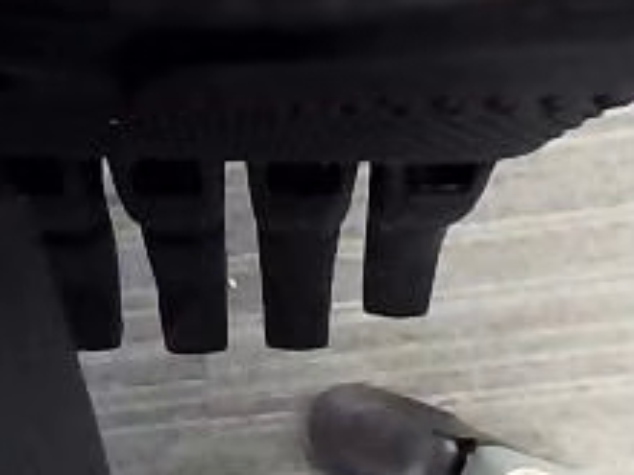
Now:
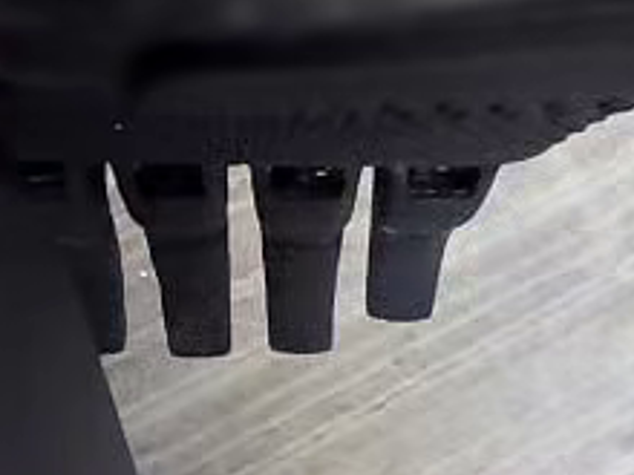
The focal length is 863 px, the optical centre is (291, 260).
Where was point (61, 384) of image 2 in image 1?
on the gripper
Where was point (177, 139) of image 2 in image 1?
on the gripper
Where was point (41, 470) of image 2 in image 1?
on the gripper
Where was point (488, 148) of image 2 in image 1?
on the gripper
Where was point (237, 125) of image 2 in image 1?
on the gripper
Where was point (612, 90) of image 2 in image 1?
on the gripper
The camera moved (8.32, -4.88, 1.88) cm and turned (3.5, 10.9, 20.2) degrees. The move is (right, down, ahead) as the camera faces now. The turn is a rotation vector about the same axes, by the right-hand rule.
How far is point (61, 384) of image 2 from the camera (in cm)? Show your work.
In image 1: it moves with the camera, so can't triangulate
Depth ≈ 7.4 cm
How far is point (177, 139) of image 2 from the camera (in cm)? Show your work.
In image 1: it moves with the camera, so can't triangulate
Depth ≈ 7.8 cm
